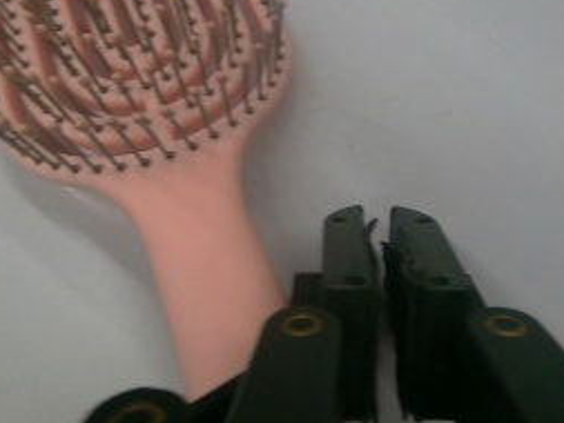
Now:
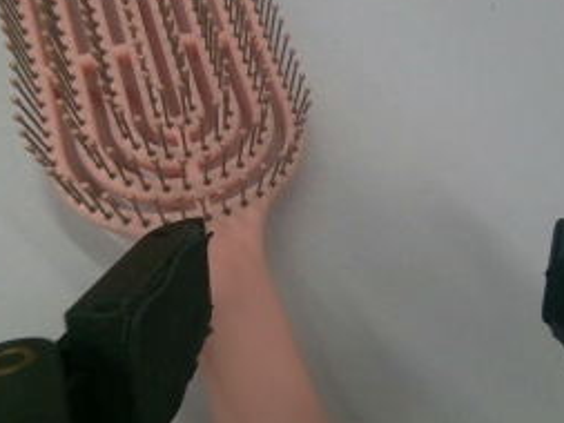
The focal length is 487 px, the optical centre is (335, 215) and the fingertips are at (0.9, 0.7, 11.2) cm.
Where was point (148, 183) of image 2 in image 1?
[99, 124]
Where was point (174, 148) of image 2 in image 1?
[130, 80]
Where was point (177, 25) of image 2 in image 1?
out of view
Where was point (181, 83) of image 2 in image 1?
[134, 4]
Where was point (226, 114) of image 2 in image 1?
[188, 32]
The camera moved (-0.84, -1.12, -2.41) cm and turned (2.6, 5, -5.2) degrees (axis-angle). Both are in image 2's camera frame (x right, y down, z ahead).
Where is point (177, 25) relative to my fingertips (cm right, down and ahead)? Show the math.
Same point in image 1: out of view, so can't triangulate
Depth by eye ~ 14.6 cm
Right of the camera = (x - centre x) * depth / focal length = (177 - 335) * 14.6 / 487 = -4.7 cm
Down from the camera = (y - centre y) * depth / focal length = (25 - 215) * 14.6 / 487 = -5.7 cm
From the fingertips = (right, down, depth) - fingertips = (-4.7, -5.7, 14.6) - (0.9, 0.7, 11.2) = (-5.6, -6.4, 3.4) cm
If I closed now, would that point be between the fingertips? no
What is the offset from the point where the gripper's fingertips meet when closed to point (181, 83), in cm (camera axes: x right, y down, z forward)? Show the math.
Same point in image 1: (134, 4)
Lens distortion: small
With the camera's turn undone = (134, 4) rotated by (-2.6, -5, 5.2) degrees = (107, 3)
Disparity in y = 3 - 83 = -80 px
Pixels from centre = 3 - 215 = -212 px
Depth = (focal length * move down - pixels from centre * move ahead) / disparity = (487 * (-1.12) - (-212) * (-2.41)) / (-80) = (-545.44 - 510.92) / (-80) = -1056.36 / (-80) = 13.2 cm
Right of the camera = (x - centre x) * depth / focal length = (181 - 335) * 13.2 / 487 = -4.2 cm
Down from the camera = (y - centre y) * depth / focal length = (83 - 215) * 13.2 / 487 = -3.6 cm
From the fingertips = (right, down, depth) - fingertips = (-4.2, -3.6, 13.2) - (0.9, 0.7, 11.2) = (-5.1, -4.3, 2.0) cm
If I closed now, would that point be between the fingertips? no
